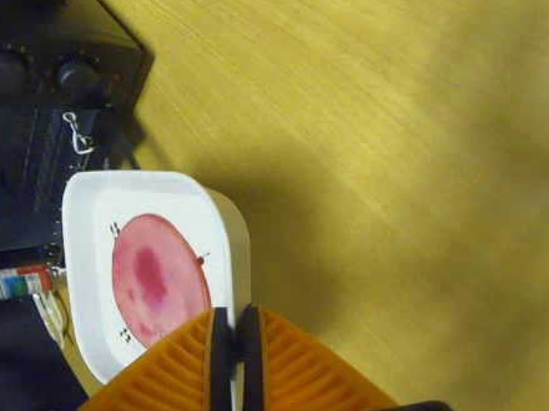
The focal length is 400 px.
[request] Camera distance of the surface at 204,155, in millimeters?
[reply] 307 millimeters
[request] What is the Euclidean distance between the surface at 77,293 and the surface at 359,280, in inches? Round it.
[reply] 7 inches
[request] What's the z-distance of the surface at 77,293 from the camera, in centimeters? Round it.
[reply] 25 centimeters
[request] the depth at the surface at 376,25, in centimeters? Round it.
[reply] 20 centimeters
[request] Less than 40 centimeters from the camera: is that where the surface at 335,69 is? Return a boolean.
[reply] True
